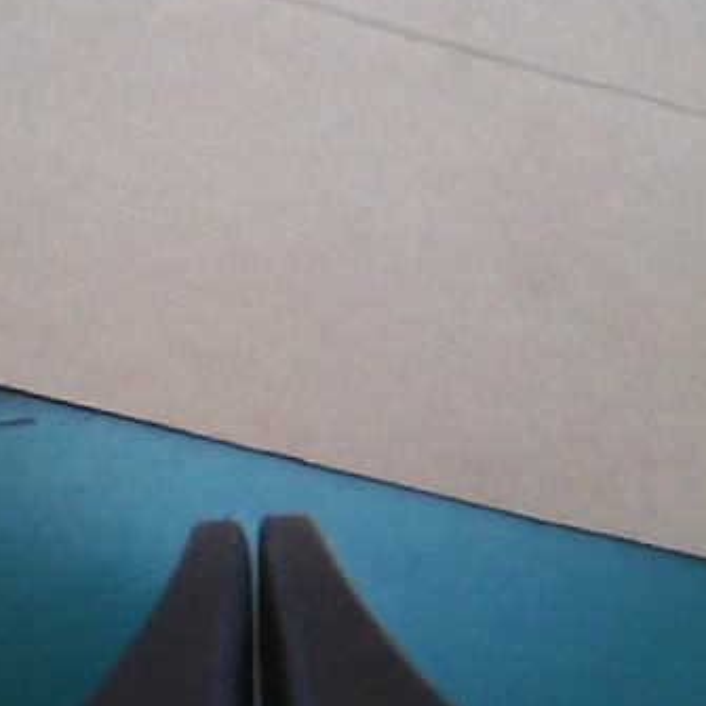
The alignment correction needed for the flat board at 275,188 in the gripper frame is 6 mm right and 20 mm up.
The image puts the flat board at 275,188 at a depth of 223 mm.
